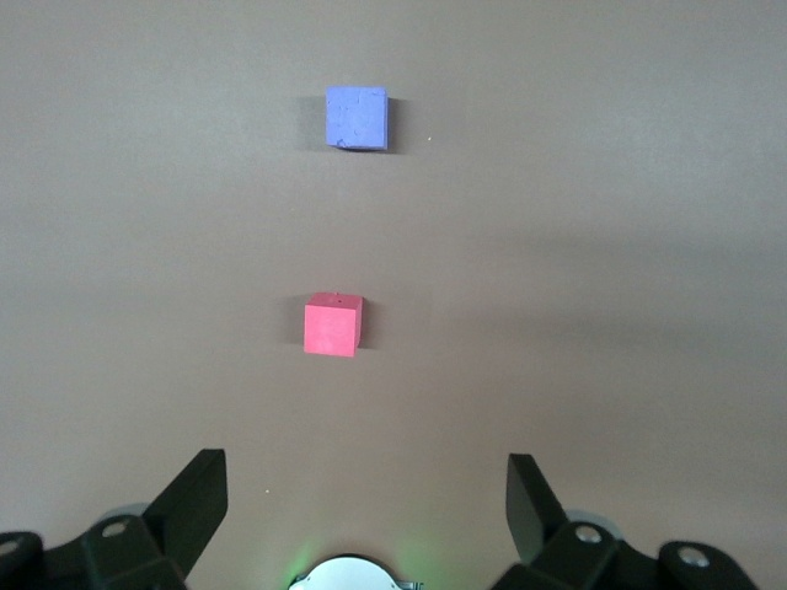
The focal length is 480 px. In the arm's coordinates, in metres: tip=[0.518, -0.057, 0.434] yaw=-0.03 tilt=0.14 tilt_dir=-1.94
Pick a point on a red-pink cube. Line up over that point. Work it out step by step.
Red-pink cube: at (332, 327)
Spot straight below the gripper: (405, 273)
Gap right in the picture ≈ -0.084 m
Gap up in the picture ≈ -0.055 m
Picture right, in the arm's axes = (cos(yaw), sin(yaw)) = (cos(-0.03), sin(-0.03)) = (1.000, -0.030)
Picture up, in the arm's axes = (-sin(yaw), cos(yaw)) = (0.030, 1.000)
Move = gap right × picture right + gap up × picture up = -0.084 × (1.000, -0.030) + (-0.055) × (0.030, 1.000) = (-0.086, -0.052) m
Goal = tip + move = (0.518, -0.057) + (-0.086, -0.052) = (0.432, -0.109) m
Length of the move = √((-0.086)² + (-0.052)²) = 0.100 m
Lined up already (within 0.02 m)? 0.100 ≥ 0.02, so no
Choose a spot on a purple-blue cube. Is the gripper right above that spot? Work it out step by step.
Purple-blue cube: at (357, 118)
Spot straight below the gripper: (405, 273)
Gap right in the picture ≈ -0.045 m
Gap up in the picture ≈ 0.175 m
Picture right, in the arm's axes = (cos(yaw), sin(yaw)) = (cos(-0.03), sin(-0.03)) = (1.000, -0.030)
Picture up, in the arm's axes = (-sin(yaw), cos(yaw)) = (0.030, 1.000)
Move = gap right × picture right + gap up × picture up = -0.045 × (1.000, -0.030) + 0.175 × (0.030, 1.000) = (-0.040, 0.176) m
Goal = tip + move = (0.518, -0.057) + (-0.040, 0.176) = (0.478, 0.119) m
Length of the move = √((-0.040)² + 0.176²) = 0.180 m
Lined up (within 0.02 m)? 0.180 ≥ 0.02, so no
